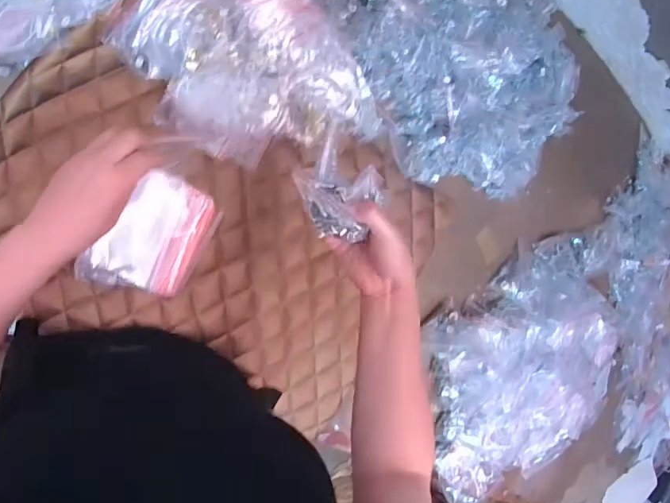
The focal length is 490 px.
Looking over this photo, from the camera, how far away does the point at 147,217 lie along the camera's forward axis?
0.536m

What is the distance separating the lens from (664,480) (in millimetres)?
1212

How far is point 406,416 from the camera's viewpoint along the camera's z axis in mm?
461

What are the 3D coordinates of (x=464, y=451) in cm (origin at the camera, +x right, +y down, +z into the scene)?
(24.3, 34.1, 79.7)

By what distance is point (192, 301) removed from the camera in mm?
592

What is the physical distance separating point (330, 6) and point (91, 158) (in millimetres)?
352

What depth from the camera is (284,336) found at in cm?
67.1

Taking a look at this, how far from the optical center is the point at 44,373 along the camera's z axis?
0.369m

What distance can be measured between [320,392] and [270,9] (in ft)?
1.729

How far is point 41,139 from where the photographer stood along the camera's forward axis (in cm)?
48.8

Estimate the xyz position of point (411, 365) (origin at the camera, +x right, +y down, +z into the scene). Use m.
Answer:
(0.078, 0.111, 0.478)

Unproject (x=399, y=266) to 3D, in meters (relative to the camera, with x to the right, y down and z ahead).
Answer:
(0.063, 0.013, 0.473)

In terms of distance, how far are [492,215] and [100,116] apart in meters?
0.609

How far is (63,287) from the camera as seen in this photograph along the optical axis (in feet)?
1.691

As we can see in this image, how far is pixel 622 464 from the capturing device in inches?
47.07

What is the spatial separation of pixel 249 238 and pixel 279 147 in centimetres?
12.5
